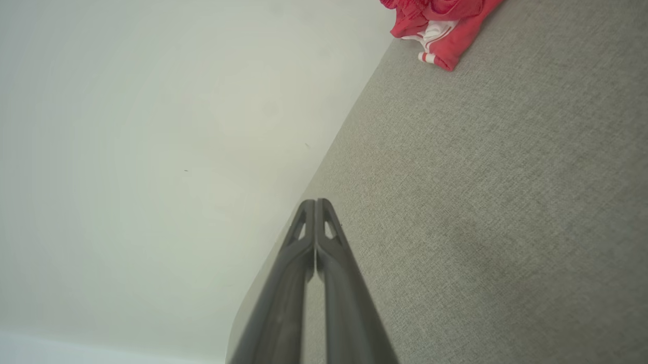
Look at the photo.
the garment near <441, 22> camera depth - 9.1 inches
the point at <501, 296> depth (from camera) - 5.2 inches
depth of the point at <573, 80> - 5.6 inches
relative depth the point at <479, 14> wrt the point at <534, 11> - 1.2 inches
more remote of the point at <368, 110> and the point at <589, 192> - the point at <368, 110>
